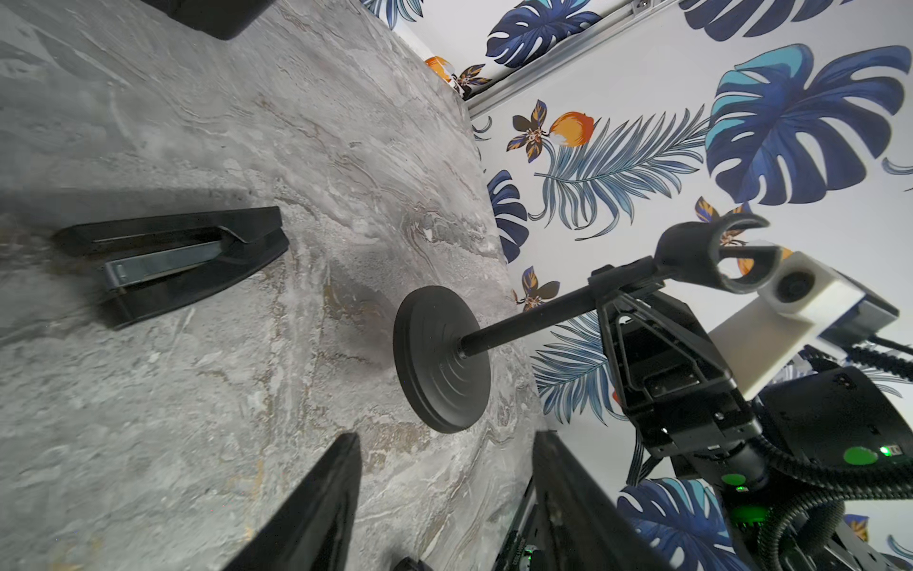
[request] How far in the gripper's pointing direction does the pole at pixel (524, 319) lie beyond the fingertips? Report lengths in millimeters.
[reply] 142 millimeters
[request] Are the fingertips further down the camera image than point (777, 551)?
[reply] nope
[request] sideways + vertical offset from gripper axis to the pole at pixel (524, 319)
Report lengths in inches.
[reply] 2.3 inches to the right / 2.2 inches down
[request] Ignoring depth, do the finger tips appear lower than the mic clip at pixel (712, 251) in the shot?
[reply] yep
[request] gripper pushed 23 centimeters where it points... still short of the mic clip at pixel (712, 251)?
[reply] nope
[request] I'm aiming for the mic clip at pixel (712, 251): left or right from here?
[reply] right
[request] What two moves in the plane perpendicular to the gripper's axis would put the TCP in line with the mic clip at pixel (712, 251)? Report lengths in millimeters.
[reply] 138 millimeters to the right / 20 millimeters up
